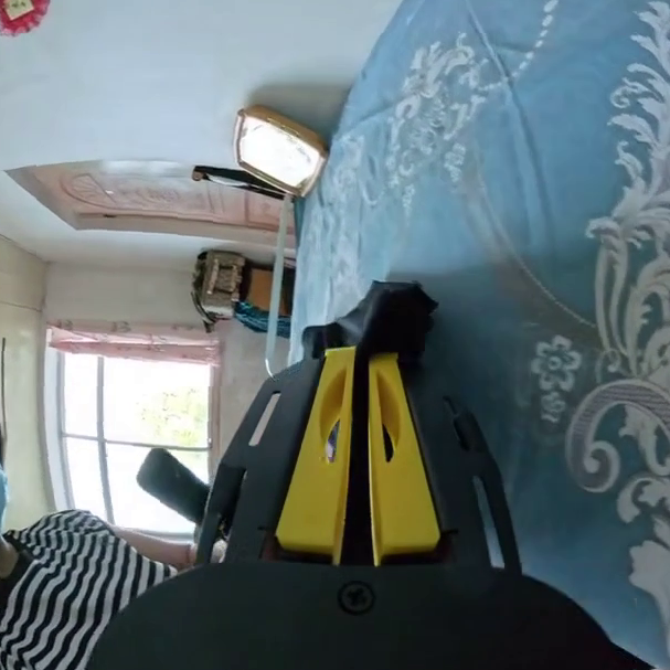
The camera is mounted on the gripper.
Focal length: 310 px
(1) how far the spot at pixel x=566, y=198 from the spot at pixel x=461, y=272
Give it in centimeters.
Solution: 13 centimeters
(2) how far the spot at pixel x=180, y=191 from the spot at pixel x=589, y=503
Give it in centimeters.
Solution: 221 centimeters
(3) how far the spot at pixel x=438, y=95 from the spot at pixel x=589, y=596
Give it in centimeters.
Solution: 57 centimeters
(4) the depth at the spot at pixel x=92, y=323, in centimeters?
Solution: 287 centimeters
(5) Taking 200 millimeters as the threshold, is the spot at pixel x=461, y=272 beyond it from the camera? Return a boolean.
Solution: true
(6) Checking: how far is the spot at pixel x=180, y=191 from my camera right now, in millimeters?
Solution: 1730 millimeters
